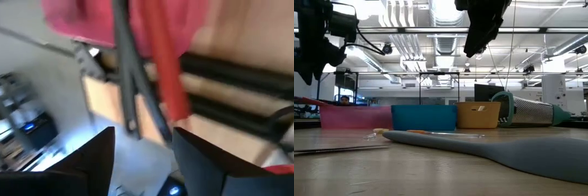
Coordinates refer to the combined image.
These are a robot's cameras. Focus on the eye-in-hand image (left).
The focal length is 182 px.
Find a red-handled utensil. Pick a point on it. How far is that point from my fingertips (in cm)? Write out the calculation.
Where the fingertips would meet: pixel (144, 134), depth ~ 11.0 cm
Red-handled utensil: pixel (162, 67), depth ~ 14.8 cm
Forward = object depth - fingertip depth = 14.8 - 11.0 = 3.8 cm
Right of the fingertips ~ 1.8 cm
Down from the fingertips ~ -4.8 cm
Straight-line distance = sqrt(forward**2 + right**2 + down**2) = sqrt(3.8**2 + 1.8**2 + (-4.8)**2) = 6.4 cm
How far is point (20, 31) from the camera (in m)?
2.163
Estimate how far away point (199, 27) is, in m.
0.192
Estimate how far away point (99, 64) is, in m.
0.294
